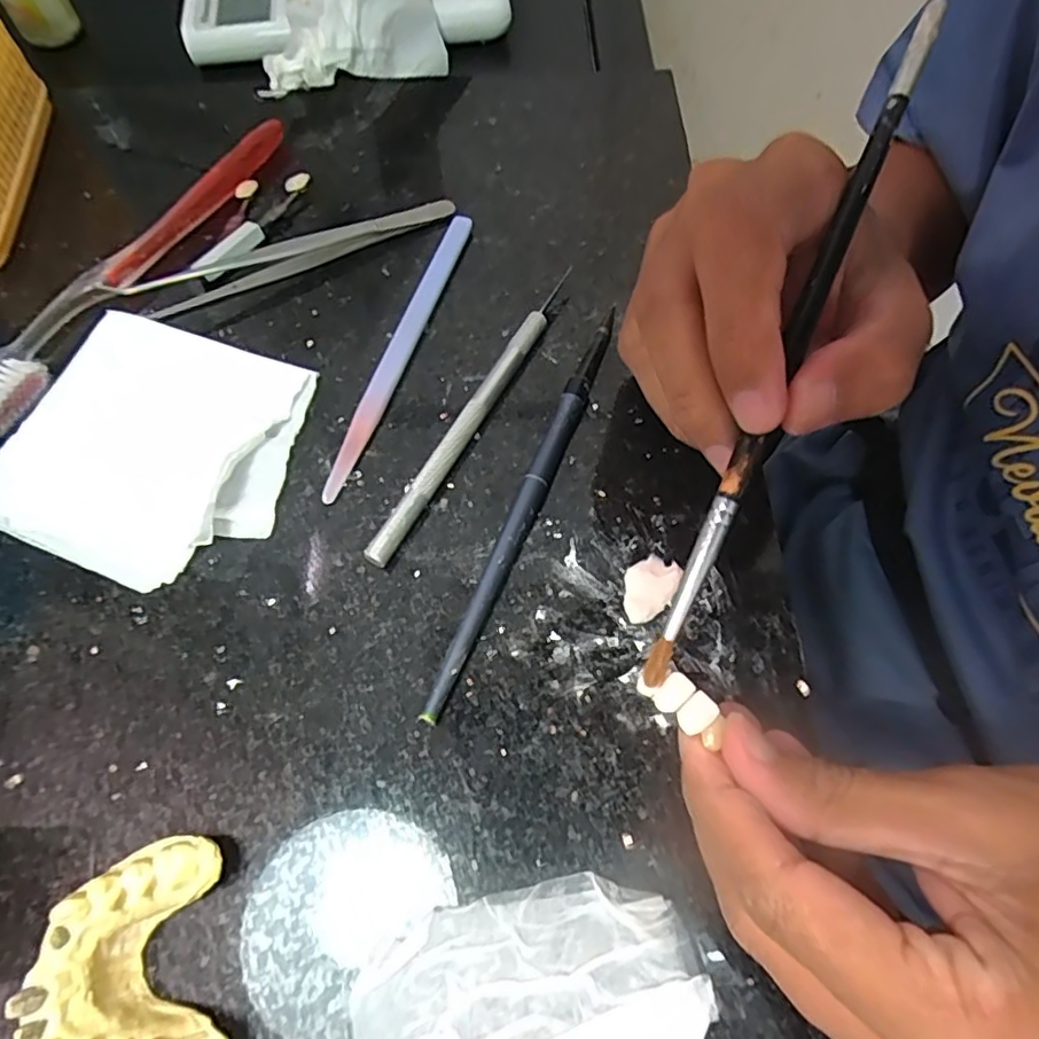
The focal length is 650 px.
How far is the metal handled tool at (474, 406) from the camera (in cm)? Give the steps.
Opposite edges: (570, 273), (369, 563)
Actual size across the line of sight ~ 12.8 cm
Size in pixels = sqrt((570 - 369)**2 + (563 - 273)**2) = 353 px
Depth = focal length * actual size / size in pixels = 650 * 12.8 / 353 = 23.6 cm
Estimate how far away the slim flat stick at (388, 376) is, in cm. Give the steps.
Opposite edges: (467, 216), (324, 503)
Actual size across the line of sight ~ 12.4 cm
Size in pixels = sqrt((467 - 324)**2 + (503 - 216)**2) = 321 px
Depth = focal length * actual size / size in pixels = 650 * 12.4 / 321 = 25.1 cm
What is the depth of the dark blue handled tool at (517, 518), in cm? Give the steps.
Opposite edges: (614, 308), (430, 725)
Actual size across the line of sight ~ 15.5 cm
Size in pixels = sqrt((614 - 430)**2 + (725 - 308)**2) = 456 px
Depth = focal length * actual size / size in pixels = 650 * 15.5 / 456 = 22.1 cm
